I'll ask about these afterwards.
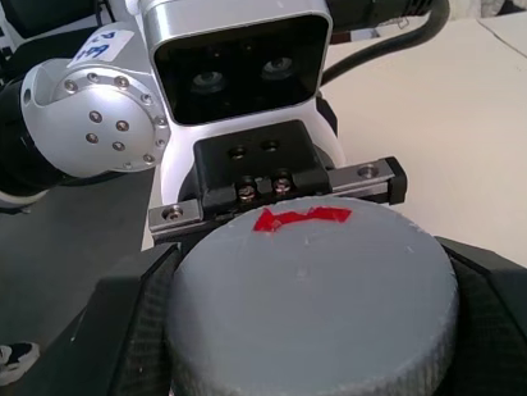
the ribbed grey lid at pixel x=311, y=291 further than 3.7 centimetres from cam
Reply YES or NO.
YES.

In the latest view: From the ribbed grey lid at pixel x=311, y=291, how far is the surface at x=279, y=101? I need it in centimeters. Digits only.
8.0

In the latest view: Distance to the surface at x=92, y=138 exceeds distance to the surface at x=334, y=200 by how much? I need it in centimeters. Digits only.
12.7

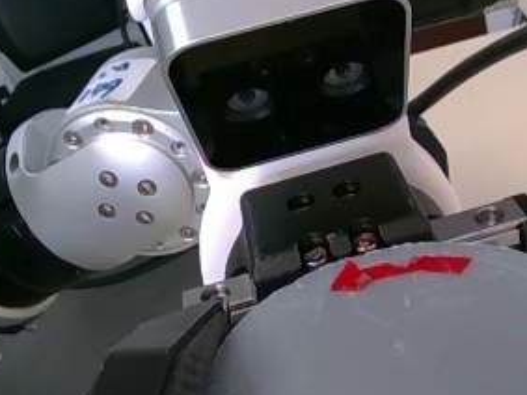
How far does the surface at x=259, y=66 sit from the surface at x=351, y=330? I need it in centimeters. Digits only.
5.9

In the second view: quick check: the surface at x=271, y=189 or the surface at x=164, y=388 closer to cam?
surface at x=164, y=388

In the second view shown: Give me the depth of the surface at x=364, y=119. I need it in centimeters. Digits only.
15.1

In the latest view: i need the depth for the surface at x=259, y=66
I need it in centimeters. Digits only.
13.1

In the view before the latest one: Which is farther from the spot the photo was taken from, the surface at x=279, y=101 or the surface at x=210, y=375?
surface at x=279, y=101

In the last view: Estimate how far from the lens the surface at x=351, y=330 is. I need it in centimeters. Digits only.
8.8

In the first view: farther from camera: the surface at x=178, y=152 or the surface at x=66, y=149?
surface at x=66, y=149

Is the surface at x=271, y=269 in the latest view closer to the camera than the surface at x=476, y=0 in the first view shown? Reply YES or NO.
YES.

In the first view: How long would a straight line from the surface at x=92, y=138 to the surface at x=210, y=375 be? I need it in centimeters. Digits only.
17.7

